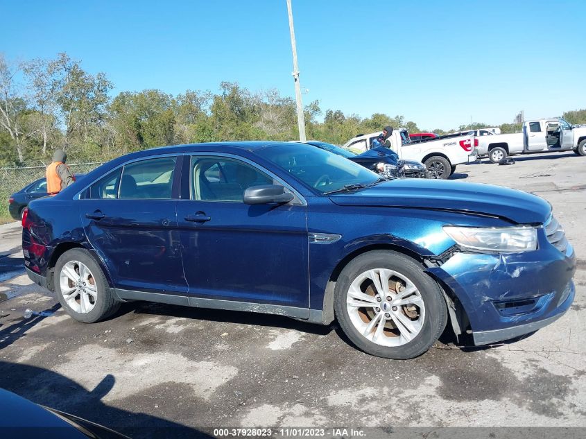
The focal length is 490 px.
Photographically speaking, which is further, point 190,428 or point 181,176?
point 181,176

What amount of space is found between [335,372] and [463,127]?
60239 millimetres

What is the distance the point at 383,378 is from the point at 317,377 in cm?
47

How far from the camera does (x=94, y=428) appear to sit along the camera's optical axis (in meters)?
1.95

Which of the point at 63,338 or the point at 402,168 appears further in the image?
the point at 402,168

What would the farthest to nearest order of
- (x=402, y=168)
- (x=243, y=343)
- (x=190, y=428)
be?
(x=402, y=168) > (x=243, y=343) > (x=190, y=428)

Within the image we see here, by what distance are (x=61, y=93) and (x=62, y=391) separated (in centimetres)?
3709

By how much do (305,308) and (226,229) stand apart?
0.93 meters

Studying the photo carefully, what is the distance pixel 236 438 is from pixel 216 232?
1.76 meters

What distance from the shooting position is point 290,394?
3.37 m

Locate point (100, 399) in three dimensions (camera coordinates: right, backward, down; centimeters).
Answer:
(-138, -353, 129)

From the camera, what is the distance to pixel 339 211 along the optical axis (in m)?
3.76

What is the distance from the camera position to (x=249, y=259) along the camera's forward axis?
407 cm

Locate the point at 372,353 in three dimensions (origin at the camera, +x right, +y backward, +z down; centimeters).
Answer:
(60, -373, 101)

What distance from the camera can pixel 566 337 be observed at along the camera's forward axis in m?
3.80

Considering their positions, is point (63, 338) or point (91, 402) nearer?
point (91, 402)

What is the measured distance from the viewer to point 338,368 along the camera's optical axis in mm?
3652

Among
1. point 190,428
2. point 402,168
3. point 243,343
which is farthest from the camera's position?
point 402,168

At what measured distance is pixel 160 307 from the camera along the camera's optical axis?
18.3 feet

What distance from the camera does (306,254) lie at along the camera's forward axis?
3.83 metres

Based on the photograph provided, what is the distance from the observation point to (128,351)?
437 centimetres

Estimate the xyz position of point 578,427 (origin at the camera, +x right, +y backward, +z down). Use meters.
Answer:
(1.55, -2.68, 1.13)

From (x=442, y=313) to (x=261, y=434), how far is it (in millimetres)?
1480
